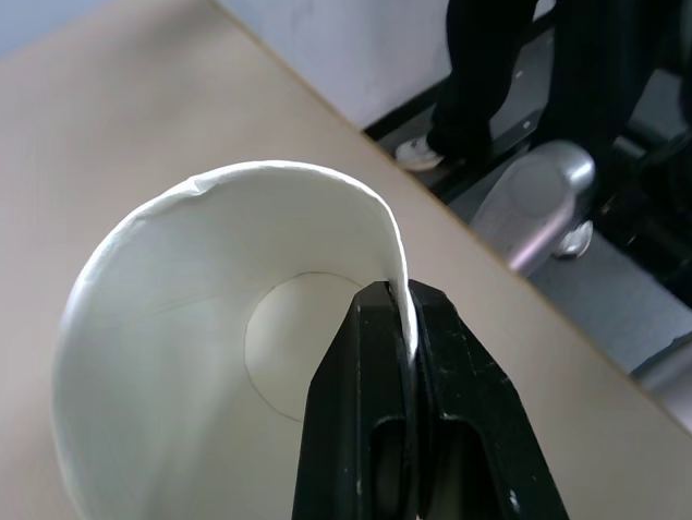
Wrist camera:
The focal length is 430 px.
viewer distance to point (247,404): 128 mm.
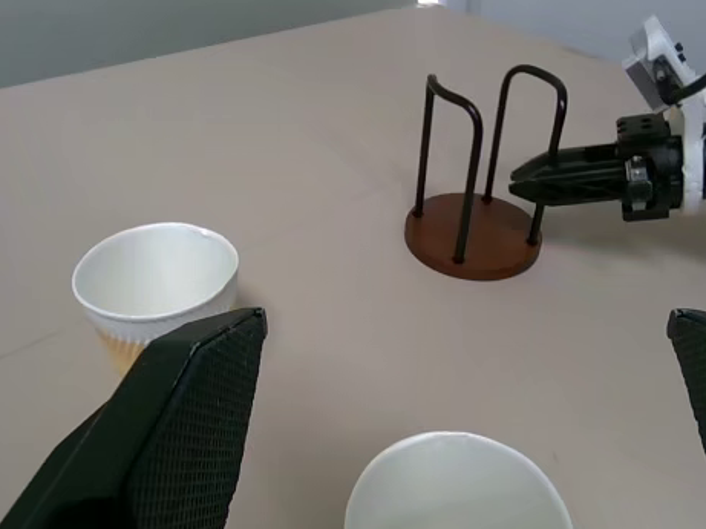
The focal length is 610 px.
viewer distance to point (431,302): 386 mm.
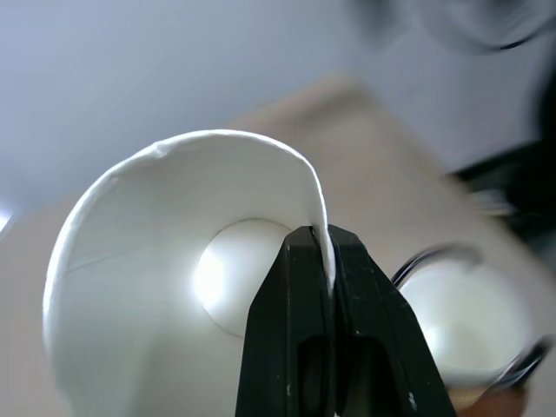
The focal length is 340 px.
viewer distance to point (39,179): 795 mm.
